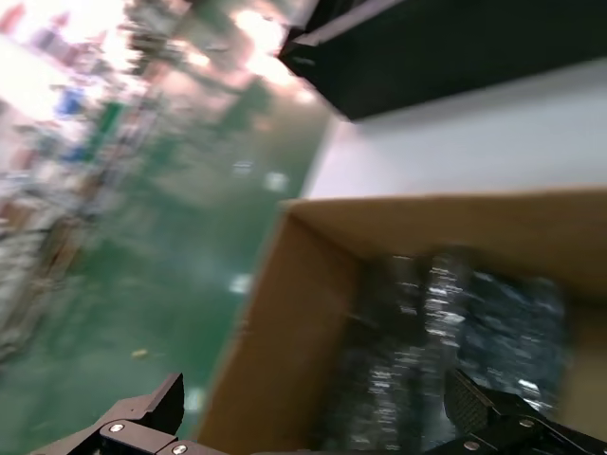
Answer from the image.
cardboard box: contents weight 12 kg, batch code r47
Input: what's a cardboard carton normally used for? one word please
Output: packing
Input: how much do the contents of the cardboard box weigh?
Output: the contents weigh 12 kg.
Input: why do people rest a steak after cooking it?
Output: resting lets the juices settle back into the meat so less runs out when you cut it.
Input: I'd like the distance from the camera to the point at (x=362, y=77). In m, please. Reply in plain English.
Output: 0.49 metres, roughly.
Input: I want to know how far the box located at (x=285, y=313) is from the camera. In m, please. Reply in plain English.
Output: The depth is 0.32 metres.
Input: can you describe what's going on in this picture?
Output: it's a blurry close view of an open carton holding shiny, plastic-wrapped items, with dark gripper fingers at the bottom edge. a black object sits on a white surface behind it, and a shiny floor stretches off to a cluttered, brightly lit area on the left.
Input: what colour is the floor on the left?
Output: the floor is green.
Input: The packaging located at (x=455, y=332) and the point at (x=248, y=255): how much farther off is the second one, in m? Reply in plain English.
Output: It's 2.09 metres deeper.
